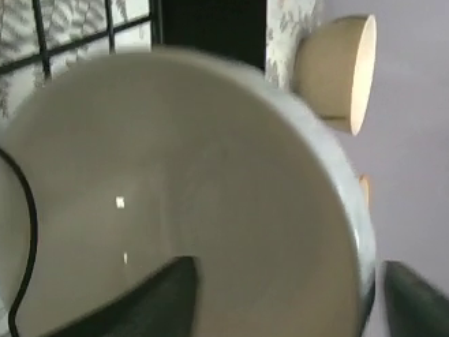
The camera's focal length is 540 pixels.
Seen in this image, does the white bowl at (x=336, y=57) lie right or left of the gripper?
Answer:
right
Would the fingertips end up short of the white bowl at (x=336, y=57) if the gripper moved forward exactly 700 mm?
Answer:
No
